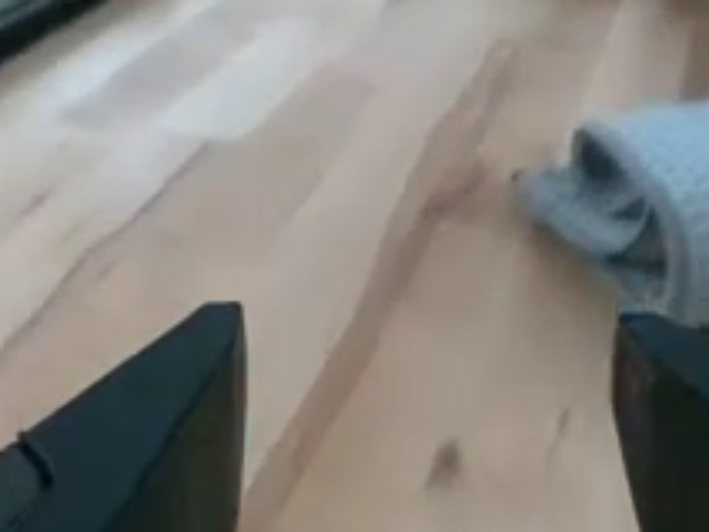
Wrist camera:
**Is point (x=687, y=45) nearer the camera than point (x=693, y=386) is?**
no

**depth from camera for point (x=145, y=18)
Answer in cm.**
44.5

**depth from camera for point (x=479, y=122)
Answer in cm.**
38.8

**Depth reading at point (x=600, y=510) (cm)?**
25.6

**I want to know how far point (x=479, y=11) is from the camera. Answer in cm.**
45.9

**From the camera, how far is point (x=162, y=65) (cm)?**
41.4

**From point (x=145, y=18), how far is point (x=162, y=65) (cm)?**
4.2

